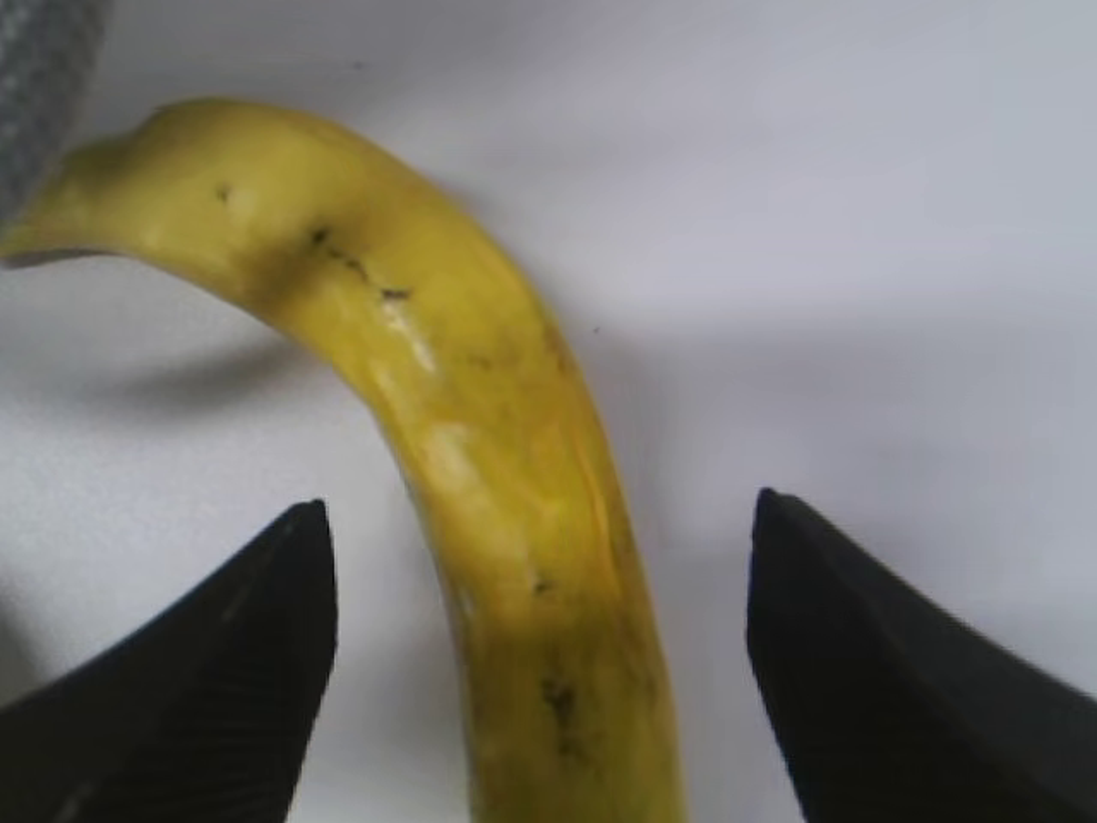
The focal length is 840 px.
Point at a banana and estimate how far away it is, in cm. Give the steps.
Location: (516, 516)
Opposite edges: (143, 124), (680, 763)
Span in pixels = √((680 − 143)² + (763 − 124)²) = 835 px
Physical span ≈ 13.5 cm
Distance = focal length × physical span / span in pixels = 840 × 13.5 / 835 = 13.6 cm
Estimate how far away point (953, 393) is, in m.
0.20
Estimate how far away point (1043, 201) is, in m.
0.20
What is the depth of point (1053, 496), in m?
0.20
